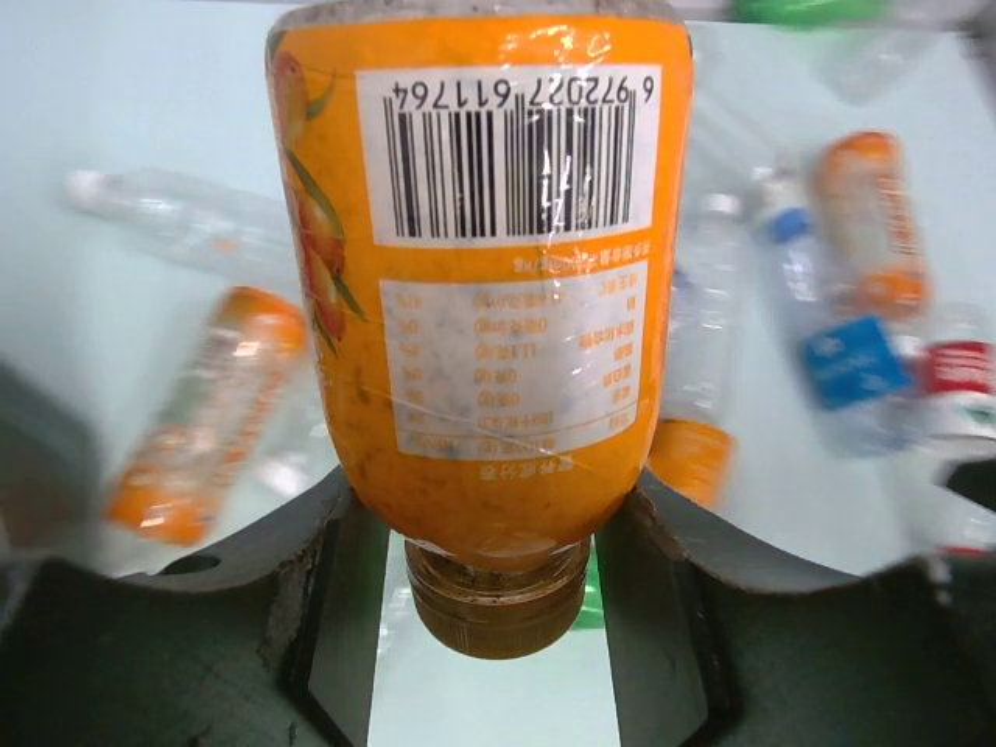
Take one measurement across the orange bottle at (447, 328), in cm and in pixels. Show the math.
Actual span ~ 5.2 cm
Edge pixels: (315, 328), (663, 328)
Span in pixels = 663 - 315 = 348 px
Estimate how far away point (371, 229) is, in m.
0.073
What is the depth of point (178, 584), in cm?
6.3
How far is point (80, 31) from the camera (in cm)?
53.0
